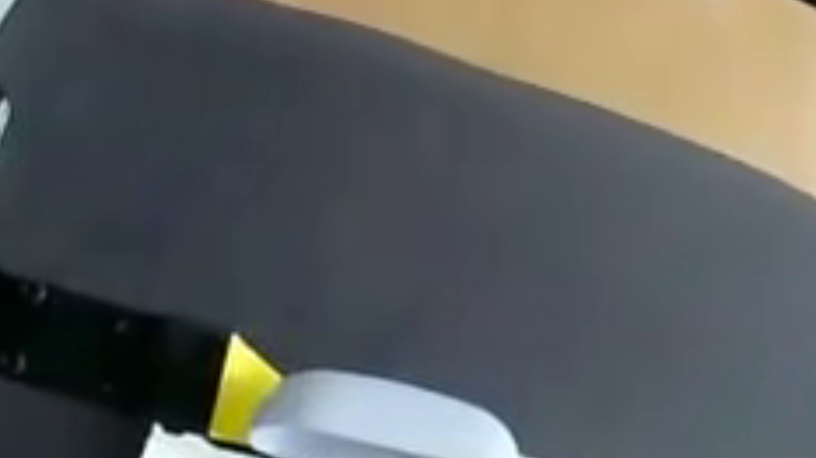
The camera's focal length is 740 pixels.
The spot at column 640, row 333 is 0.0 centimetres above the work surface.
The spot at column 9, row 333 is 18.3 centimetres above the work surface.
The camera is 31.6 centimetres above the work surface.
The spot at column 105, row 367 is 18.0 centimetres above the work surface.
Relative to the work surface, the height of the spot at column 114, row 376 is 18.0 centimetres.
